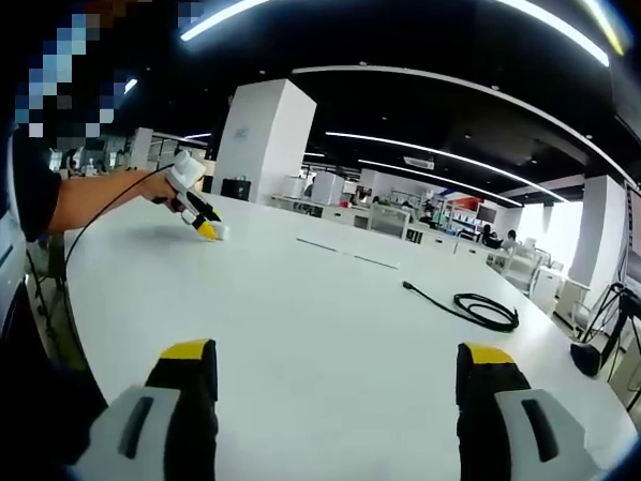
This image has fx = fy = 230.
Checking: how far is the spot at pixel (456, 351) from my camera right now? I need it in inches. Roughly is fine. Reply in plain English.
The camera sees the spot at pixel (456, 351) at a depth of 8 inches.

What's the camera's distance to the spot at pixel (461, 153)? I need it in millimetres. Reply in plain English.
From where the picture was taken, the spot at pixel (461, 153) is about 4197 millimetres away.

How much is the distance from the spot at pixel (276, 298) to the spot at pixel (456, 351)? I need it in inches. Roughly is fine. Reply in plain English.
The vector from the spot at pixel (276, 298) to the spot at pixel (456, 351) has a length of 9 inches.

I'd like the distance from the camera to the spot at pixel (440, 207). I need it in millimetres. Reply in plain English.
The range from the camera to the spot at pixel (440, 207) is 5108 millimetres.

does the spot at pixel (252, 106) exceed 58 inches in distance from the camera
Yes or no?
Yes

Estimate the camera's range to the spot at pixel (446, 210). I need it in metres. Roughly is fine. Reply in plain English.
The camera sees the spot at pixel (446, 210) at a depth of 5.23 metres.

